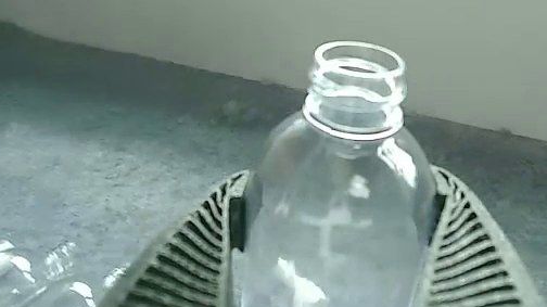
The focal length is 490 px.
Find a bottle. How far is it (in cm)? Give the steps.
Location: (341, 225)
Edges: (249, 191), (433, 201)
Size in pixels = sqrt((433 - 249)^2 + (201 - 191)^2) = 184 px
True size: about 4.3 cm
Distance from the camera = focal length * true size / size in pixels = 490 * 4.3 / 184 = 11.5 cm
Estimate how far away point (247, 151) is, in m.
0.41
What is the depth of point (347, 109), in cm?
10.5
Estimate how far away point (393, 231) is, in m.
0.11
